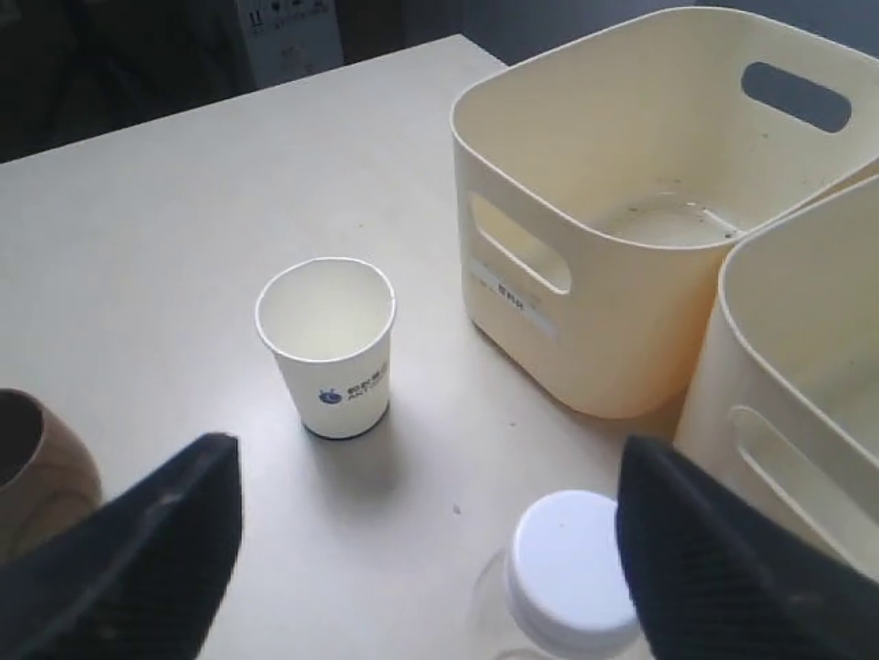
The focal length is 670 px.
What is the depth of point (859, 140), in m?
0.42
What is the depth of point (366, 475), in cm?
36.9
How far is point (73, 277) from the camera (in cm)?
49.5
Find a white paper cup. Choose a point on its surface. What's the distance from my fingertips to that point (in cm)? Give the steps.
Where the fingertips would meet: at (434, 482), depth ≈ 12.0 cm
White paper cup: at (324, 312), depth ≈ 38.1 cm
Ahead = object depth - fingertip depth = 38.1 - 12.0 = 26.1 cm
Right of the fingertips ≈ -6.3 cm
Down from the fingertips ≈ -2.6 cm
Total distance = √(ahead² + right² + down²) = √(26.1² + (-6.3)² + (-2.6)²) = 27.0 cm
